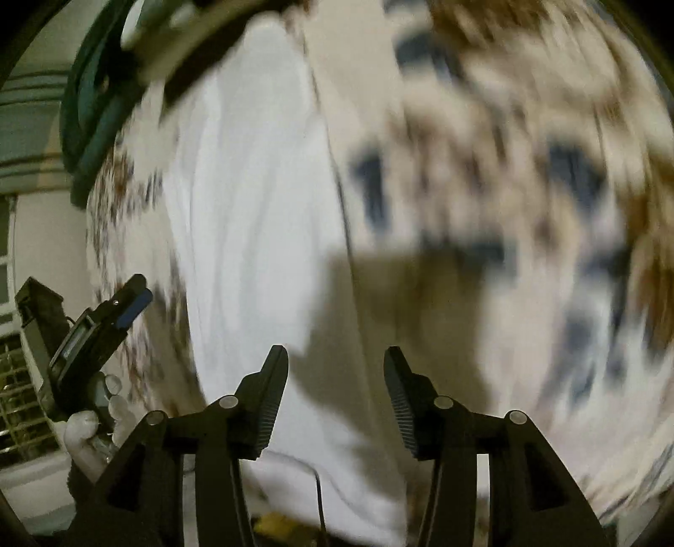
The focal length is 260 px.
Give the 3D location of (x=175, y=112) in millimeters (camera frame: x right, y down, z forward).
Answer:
(-257, -284, 290)

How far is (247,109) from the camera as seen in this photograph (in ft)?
0.696

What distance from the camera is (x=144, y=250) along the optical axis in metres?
0.369

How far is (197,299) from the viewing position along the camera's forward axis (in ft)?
0.908

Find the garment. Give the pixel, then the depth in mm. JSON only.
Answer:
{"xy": [252, 218], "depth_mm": 221}

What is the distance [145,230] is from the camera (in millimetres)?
360

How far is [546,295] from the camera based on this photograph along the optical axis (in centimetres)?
11.4

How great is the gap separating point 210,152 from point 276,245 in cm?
16.2

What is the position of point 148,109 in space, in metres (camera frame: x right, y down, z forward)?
(-0.410, -0.391, 0.356)

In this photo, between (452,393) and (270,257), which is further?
(270,257)

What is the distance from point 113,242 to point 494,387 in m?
0.786

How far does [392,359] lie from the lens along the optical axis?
4.04 inches

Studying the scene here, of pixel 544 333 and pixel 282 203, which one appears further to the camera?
pixel 282 203

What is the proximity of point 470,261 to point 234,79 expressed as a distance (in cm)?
31.6

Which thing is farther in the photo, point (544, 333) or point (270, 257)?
point (270, 257)

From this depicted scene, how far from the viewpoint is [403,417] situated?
80mm

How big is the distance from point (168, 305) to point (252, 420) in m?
0.343

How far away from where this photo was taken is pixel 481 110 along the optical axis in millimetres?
115
